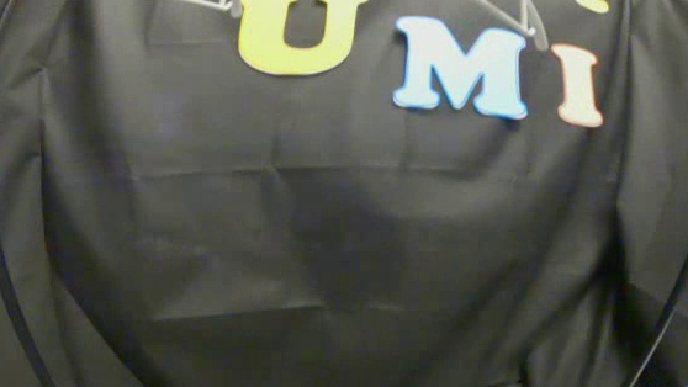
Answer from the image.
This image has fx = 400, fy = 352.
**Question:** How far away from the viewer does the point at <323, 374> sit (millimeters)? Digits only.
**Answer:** 1031

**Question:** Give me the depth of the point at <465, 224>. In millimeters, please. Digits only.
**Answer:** 977

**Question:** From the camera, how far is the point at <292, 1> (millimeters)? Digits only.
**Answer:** 901

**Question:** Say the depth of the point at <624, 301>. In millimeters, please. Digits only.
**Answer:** 1042

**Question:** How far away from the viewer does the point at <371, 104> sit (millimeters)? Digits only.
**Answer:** 905

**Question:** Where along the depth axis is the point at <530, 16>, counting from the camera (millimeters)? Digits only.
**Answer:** 885

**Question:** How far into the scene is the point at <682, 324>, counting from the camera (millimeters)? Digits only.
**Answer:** 795

